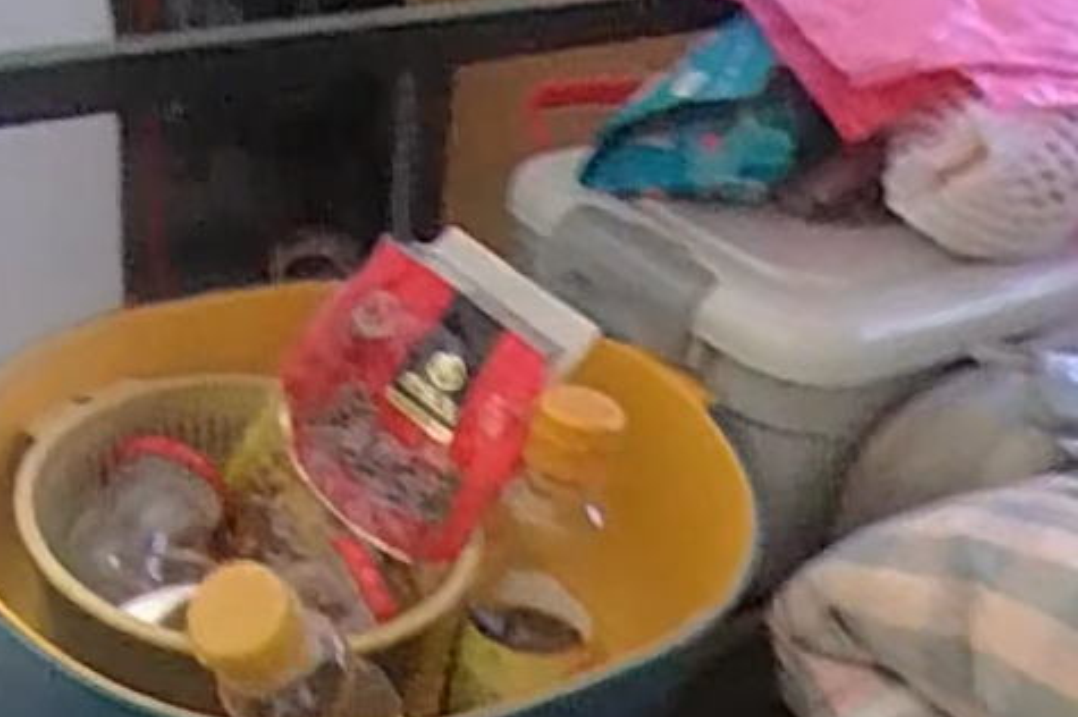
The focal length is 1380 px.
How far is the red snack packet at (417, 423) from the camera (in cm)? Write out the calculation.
Edge pixels: (490, 254), (323, 504)
True span ≈ 11.5 cm
Apparent span = √((490 - 323)² + (504 - 254)²) = 301 px
Depth = focal length × true span / apparent span = 1380 × 11.5 / 301 = 52.7 cm
